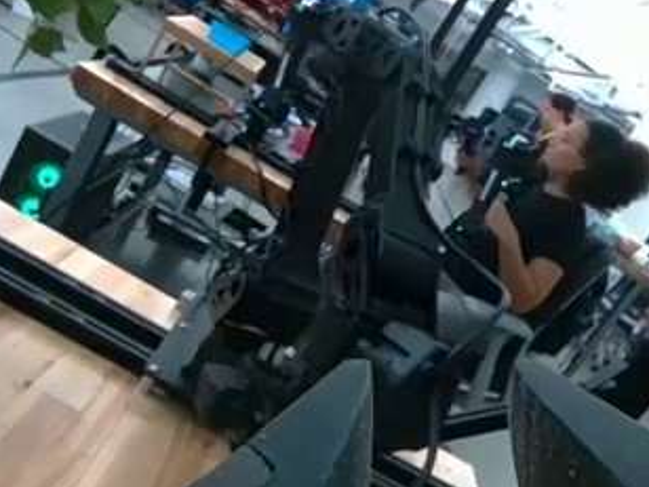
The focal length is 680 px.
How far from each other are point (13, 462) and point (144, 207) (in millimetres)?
2401

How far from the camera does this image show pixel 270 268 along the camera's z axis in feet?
2.075

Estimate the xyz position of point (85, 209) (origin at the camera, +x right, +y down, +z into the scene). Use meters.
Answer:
(-0.721, -0.100, 2.156)

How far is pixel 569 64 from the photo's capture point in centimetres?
472.3

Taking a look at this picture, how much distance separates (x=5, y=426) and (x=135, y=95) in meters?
1.278

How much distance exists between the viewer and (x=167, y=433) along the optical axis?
631 millimetres

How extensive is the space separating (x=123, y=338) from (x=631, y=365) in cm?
51.0

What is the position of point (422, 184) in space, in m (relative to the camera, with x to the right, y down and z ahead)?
(0.080, -0.047, 0.548)

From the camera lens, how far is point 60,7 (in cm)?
44.1

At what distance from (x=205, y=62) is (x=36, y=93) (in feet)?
8.013

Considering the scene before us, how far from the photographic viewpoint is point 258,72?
6.366 ft

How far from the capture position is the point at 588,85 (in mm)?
4692

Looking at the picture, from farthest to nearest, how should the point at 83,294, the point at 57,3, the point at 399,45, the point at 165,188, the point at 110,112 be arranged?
1. the point at 165,188
2. the point at 110,112
3. the point at 83,294
4. the point at 399,45
5. the point at 57,3

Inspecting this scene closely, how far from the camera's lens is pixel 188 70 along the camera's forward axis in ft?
6.421

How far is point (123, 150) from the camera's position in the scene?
2.129 m

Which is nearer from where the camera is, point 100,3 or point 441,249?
point 100,3

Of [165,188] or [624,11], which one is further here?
[624,11]

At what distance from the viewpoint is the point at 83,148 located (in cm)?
184.2

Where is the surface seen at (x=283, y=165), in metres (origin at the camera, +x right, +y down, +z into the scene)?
(-0.104, -0.206, 1.847)

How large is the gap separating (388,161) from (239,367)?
25.2 cm

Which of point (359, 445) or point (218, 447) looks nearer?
point (359, 445)

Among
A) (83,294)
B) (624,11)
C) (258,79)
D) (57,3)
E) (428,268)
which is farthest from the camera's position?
(624,11)

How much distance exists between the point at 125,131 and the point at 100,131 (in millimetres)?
181
